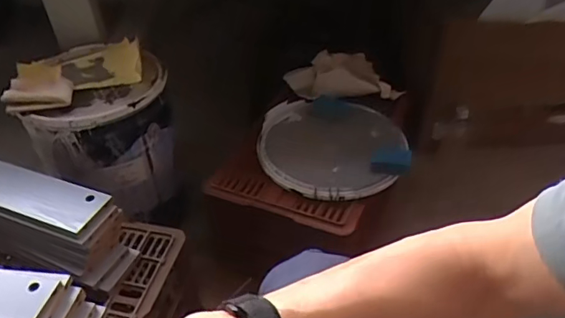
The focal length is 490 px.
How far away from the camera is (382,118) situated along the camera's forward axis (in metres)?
0.98

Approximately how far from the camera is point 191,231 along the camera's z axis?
3.521 ft

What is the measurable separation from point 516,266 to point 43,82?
82.4 cm

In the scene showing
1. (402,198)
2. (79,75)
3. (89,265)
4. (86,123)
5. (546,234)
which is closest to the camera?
(546,234)

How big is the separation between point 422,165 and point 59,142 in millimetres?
812

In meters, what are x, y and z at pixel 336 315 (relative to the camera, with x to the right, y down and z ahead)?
(0.037, 0.108, 0.335)

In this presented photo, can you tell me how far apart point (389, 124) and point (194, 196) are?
1.420 feet

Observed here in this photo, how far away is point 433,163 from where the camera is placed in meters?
1.20

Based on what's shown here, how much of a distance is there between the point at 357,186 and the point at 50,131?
0.54m

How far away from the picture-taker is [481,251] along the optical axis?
35.1 cm

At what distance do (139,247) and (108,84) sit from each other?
31.7 centimetres

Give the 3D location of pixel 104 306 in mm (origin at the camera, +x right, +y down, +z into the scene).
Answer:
(-252, 210, 691)

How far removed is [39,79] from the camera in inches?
34.63

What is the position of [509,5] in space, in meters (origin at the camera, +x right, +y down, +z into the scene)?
(0.437, -0.297, 0.941)

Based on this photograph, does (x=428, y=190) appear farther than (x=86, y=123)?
Yes

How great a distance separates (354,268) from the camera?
0.36 metres

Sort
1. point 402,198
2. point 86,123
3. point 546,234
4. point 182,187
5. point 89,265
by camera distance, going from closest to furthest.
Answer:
1. point 546,234
2. point 89,265
3. point 86,123
4. point 182,187
5. point 402,198

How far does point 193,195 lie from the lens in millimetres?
1032

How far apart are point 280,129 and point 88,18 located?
439mm

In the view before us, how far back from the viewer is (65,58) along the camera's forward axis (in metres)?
0.96

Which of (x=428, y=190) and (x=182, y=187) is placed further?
(x=428, y=190)

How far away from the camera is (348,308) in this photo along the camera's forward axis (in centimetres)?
33.7

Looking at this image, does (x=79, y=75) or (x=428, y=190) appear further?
(x=428, y=190)
